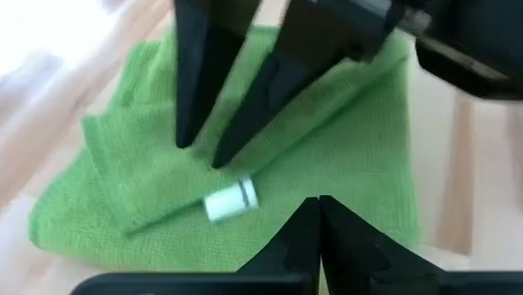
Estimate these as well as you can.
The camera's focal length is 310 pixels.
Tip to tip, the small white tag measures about 2.3 cm.
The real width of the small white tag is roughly 1.3 cm.
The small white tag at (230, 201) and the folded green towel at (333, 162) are 5.2 cm apart.
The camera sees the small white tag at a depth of 14.0 cm.
